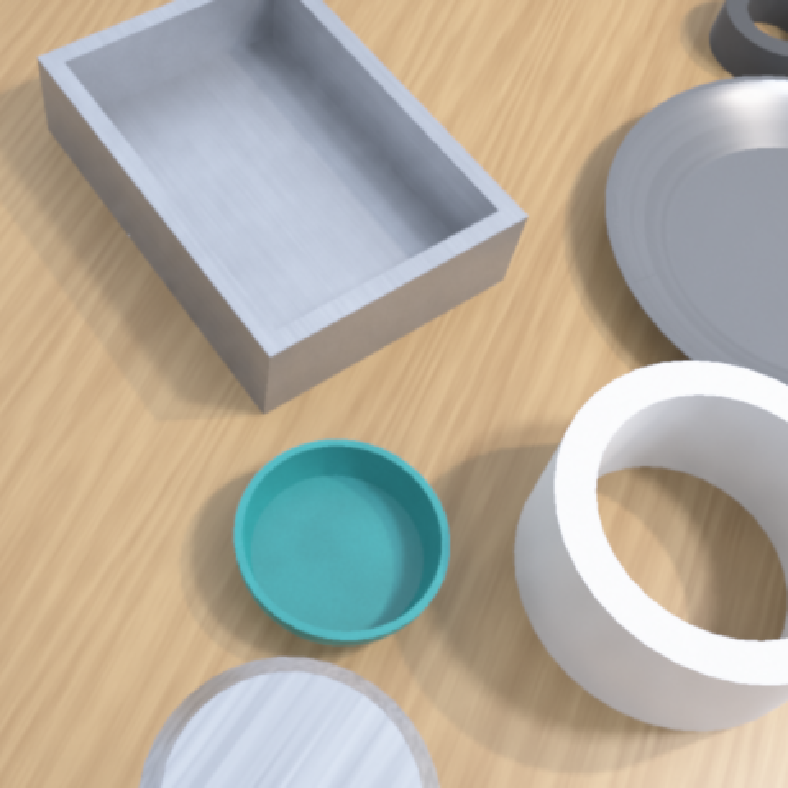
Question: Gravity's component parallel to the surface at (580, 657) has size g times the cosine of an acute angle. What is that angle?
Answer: About 0°.

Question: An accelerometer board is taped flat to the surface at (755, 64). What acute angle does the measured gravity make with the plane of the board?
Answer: About 0°.

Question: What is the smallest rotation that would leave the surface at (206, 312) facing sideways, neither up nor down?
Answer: About 0°.

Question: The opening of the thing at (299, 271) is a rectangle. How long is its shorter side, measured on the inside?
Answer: About 9.1 centimeters.

